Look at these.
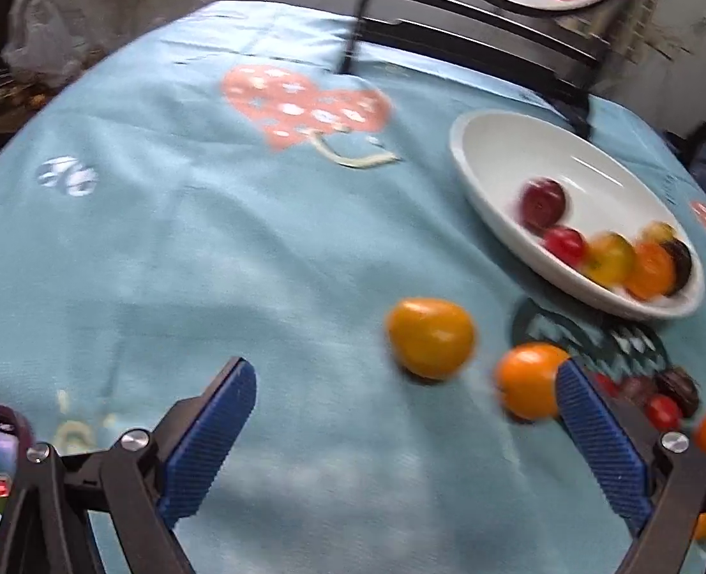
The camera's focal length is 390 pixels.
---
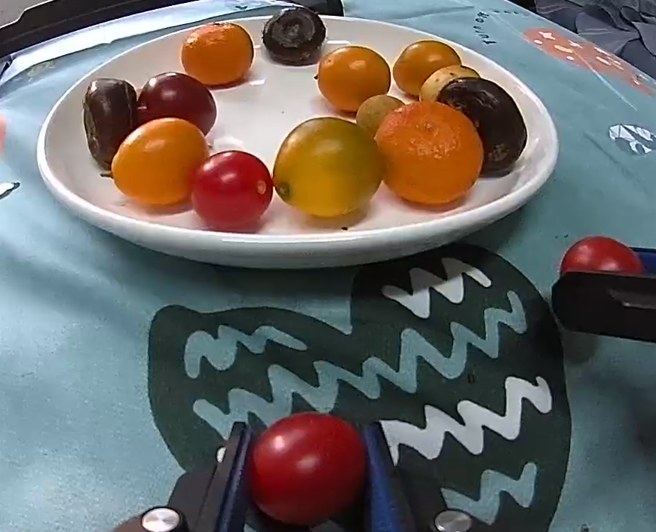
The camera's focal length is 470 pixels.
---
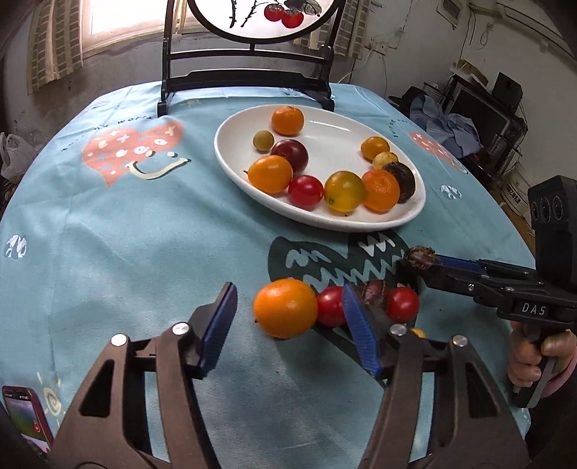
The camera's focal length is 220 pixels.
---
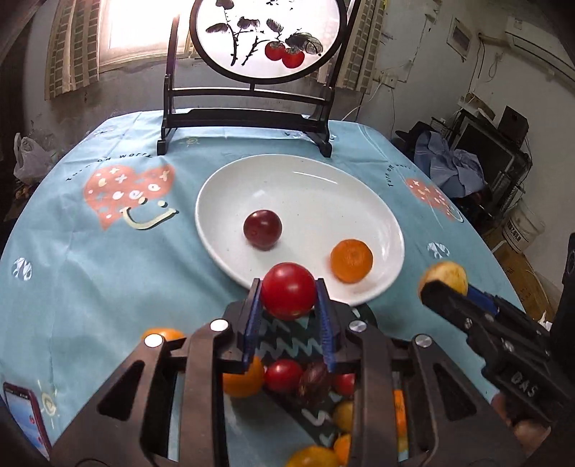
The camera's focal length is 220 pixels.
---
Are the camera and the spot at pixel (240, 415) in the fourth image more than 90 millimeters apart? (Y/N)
Y

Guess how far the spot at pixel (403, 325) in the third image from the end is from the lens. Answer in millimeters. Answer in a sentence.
The photo places the spot at pixel (403, 325) in the third image from the end at a depth of 154 millimeters.

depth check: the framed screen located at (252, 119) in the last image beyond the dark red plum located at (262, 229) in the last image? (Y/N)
Y

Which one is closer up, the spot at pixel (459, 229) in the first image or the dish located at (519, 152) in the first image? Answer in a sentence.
From the camera's viewpoint, the closer of the spot at pixel (459, 229) in the first image and the dish located at (519, 152) in the first image is the spot at pixel (459, 229) in the first image.

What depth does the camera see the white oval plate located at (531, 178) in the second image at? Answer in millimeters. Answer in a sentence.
In camera coordinates, the white oval plate located at (531, 178) in the second image has a depth of 166 millimeters.

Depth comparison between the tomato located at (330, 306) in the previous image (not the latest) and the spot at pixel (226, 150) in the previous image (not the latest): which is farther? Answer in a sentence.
For the tomato located at (330, 306) in the previous image (not the latest) versus the spot at pixel (226, 150) in the previous image (not the latest), the deeper object is the spot at pixel (226, 150) in the previous image (not the latest).

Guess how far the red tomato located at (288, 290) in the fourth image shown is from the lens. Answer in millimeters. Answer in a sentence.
Along the camera's viewing axis, the red tomato located at (288, 290) in the fourth image shown is 103 millimeters out.

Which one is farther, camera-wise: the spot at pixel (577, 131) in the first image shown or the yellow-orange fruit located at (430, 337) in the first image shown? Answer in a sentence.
Comparing the yellow-orange fruit located at (430, 337) in the first image shown and the spot at pixel (577, 131) in the first image shown, the more distant object is the spot at pixel (577, 131) in the first image shown.

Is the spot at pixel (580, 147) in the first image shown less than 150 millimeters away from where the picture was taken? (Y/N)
N

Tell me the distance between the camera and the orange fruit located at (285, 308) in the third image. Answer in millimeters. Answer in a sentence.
Measured from the camera, the orange fruit located at (285, 308) in the third image is 122 millimeters away.

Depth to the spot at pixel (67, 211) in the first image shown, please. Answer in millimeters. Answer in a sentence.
From the look of it, the spot at pixel (67, 211) in the first image shown is 186 millimeters from the camera.

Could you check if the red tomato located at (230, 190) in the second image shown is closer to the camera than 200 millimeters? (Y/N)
Y

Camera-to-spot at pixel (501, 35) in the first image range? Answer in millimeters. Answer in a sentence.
From the look of it, the spot at pixel (501, 35) in the first image is 903 millimeters from the camera.

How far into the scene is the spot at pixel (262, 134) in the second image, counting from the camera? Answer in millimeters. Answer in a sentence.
In camera coordinates, the spot at pixel (262, 134) in the second image has a depth of 234 millimeters.

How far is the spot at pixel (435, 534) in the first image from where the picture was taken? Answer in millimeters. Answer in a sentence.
The distance from the camera to the spot at pixel (435, 534) in the first image is 135 millimeters.

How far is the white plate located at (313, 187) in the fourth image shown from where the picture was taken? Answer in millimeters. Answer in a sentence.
The white plate located at (313, 187) in the fourth image shown lies at roughly 339 millimeters from the camera.

